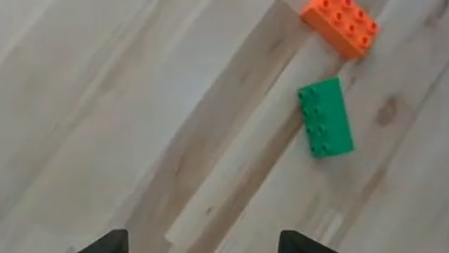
I need to know whether the green block located at (320, 97) is narrow enough for fingers that open to 6 centimetres. Is it?
1. No 2. Yes
Answer: 2.
is the red-orange block located at (339, 19) down or up from the green block located at (320, 97) in the photo? select one
1. down 2. up
Answer: 2.
